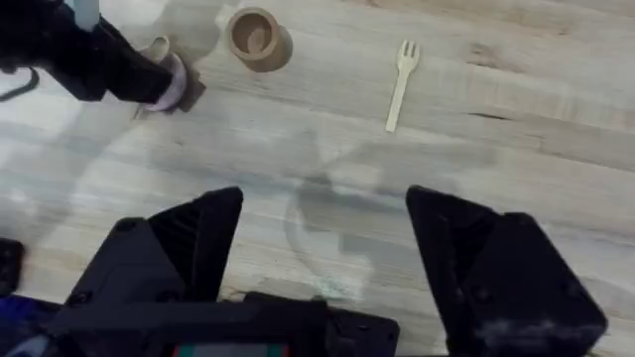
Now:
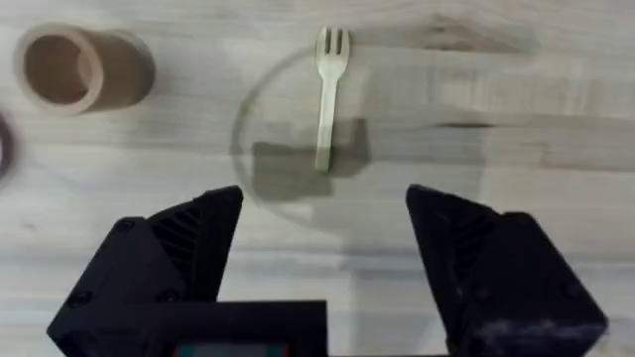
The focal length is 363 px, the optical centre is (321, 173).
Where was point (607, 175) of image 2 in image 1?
[585, 165]
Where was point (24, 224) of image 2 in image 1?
[177, 141]
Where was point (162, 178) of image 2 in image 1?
[279, 122]
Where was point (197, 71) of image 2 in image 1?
[320, 56]
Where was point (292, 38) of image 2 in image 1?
[383, 44]
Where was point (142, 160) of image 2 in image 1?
[270, 108]
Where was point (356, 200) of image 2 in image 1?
[409, 158]
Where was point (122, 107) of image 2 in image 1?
[268, 70]
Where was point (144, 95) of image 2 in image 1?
[282, 66]
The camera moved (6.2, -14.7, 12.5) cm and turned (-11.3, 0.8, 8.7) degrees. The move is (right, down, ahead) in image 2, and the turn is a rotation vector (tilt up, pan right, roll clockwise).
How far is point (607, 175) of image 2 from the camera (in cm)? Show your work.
Match in image 1: (585, 165)
Lens distortion: small
With the camera's turn undone = (585, 165) rotated by (11.3, -0.8, -8.7) degrees = (577, 52)
Disparity in y = 52 − 175 = -123 px
Pixels from centre = 52 − 173 = -121 px
Depth = (focal length × move down − pixels from centre × move ahead) / disparity = (363 × (-14.7) − (-121) × 12.5) / (-123) = (-5336.1 − (-1512.5)) / (-123) = -3823.6 / (-123) = 31.1 cm
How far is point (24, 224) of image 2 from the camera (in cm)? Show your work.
Match in image 1: (177, 141)
Lens distortion: small
With the camera's turn undone = (177, 141) rotated by (11.3, -0.8, -8.7) degrees = (158, 90)
Disparity in x = 158 − 24 = 134 px
Pixels from centre = 158 − 321 = -163 px
Depth = (focal length × move right − pixels from centre × move ahead) / disparity = (363 × 6.2 − (-163) × 12.5) / 134 = (2250.6 − (-2037.5)) / 134 = 4288.1 / 134 = 32.0 cm
